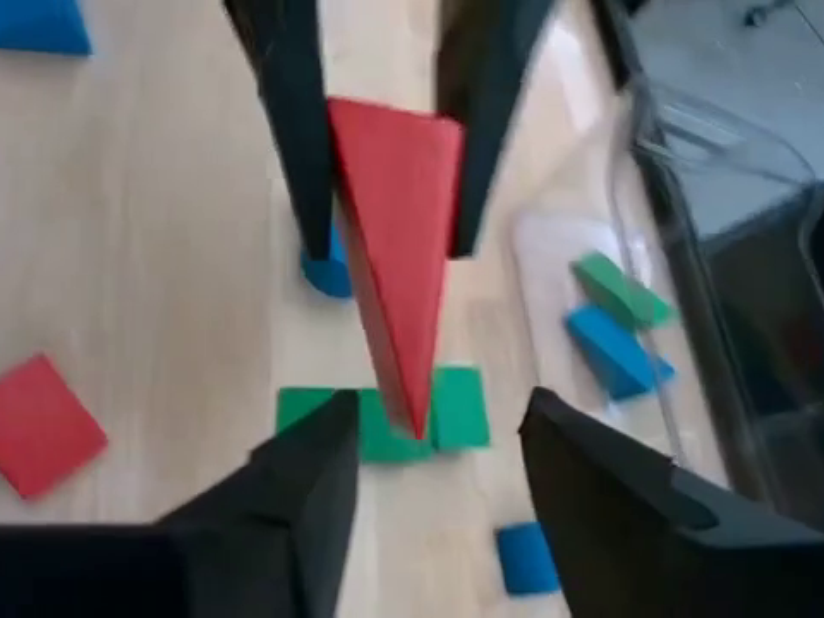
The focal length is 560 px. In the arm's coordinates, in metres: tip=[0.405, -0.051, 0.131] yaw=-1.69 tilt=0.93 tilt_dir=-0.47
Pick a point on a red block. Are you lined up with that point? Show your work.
Red block: at (24, 419)
Spot straight below the gripper: (272, 509)
Offset right in the image ≈ -0.088 m
Offset up in the image ≈ 0.017 m
Image right, in the arm's axes = (cos(yaw), sin(yaw)) = (cos(-1.69), sin(-1.69)) = (-0.119, -0.993)
Image up, in the arm's axes = (-sin(yaw), cos(yaw)) = (0.993, -0.119)
Move = offset right * image right + offset up * image up = -0.088 * (-0.119, -0.993) + 0.017 * (0.993, -0.119) = (0.027, 0.085) m
Goal = tip + move = (0.405, -0.051) + (0.027, 0.085) = (0.432, 0.034) m
Distance to move = sqrt(0.027^2 + 0.085^2) = 0.089 m
Lined up (within 0.02 m)? 0.089 >= 0.02, so no
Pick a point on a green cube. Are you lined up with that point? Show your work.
Green cube: at (460, 421)
Spot straight below the gripper: (272, 509)
Offset right in the image ≈ 0.079 m
Offset up in the image ≈ 0.042 m
Image right, in the arm's axes = (cos(yaw), sin(yaw)) = (cos(-1.69), sin(-1.69)) = (-0.119, -0.993)
Image up, in the arm's axes = (-sin(yaw), cos(yaw)) = (0.993, -0.119)
Move = offset right * image right + offset up * image up = 0.079 * (-0.119, -0.993) + 0.042 * (0.993, -0.119) = (0.032, -0.083) m
Goal = tip + move = (0.405, -0.051) + (0.032, -0.083) = (0.437, -0.134) m
Distance to move = sqrt(0.032^2 + (-0.083)^2) = 0.089 m
Lined up (within 0.02 m)? 0.089 >= 0.02, so no
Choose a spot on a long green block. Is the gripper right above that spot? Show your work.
Long green block: at (617, 290)
Spot straight below the gripper: (272, 509)
Offset right in the image ≈ 0.197 m
Offset up in the image ≈ 0.140 m
Image right, in the arm's axes = (cos(yaw), sin(yaw)) = (cos(-1.69), sin(-1.69)) = (-0.119, -0.993)
Image up, in the arm's axes = (-sin(yaw), cos(yaw)) = (0.993, -0.119)
Move = offset right * image right + offset up * image up = 0.197 * (-0.119, -0.993) + 0.140 * (0.993, -0.119) = (0.116, -0.212) m
Goal = tip + move = (0.405, -0.051) + (0.116, -0.212) = (0.521, -0.263) m
Distance to move = sqrt(0.116^2 + (-0.212)^2) = 0.242 m
Lined up (within 0.02 m)? 0.242 >= 0.02, so no
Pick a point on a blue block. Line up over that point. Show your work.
Blue block: at (33, 35)
Spot straight below the gripper: (272, 509)
Offset right in the image ≈ -0.132 m
Offset up in the image ≈ 0.184 m
Image right, in the arm's axes = (cos(yaw), sin(yaw)) = (cos(-1.69), sin(-1.69)) = (-0.119, -0.993)
Image up, in the arm's axes = (-sin(yaw), cos(yaw)) = (0.993, -0.119)
Move = offset right * image right + offset up * image up = -0.132 * (-0.119, -0.993) + 0.184 * (0.993, -0.119) = (0.198, 0.109) m
Goal = tip + move = (0.405, -0.051) + (0.198, 0.109) = (0.603, 0.058) m
Distance to move = sqrt(0.198^2 + 0.109^2) = 0.226 m
Lined up already (within 0.02 m)? 0.226 >= 0.02, so no
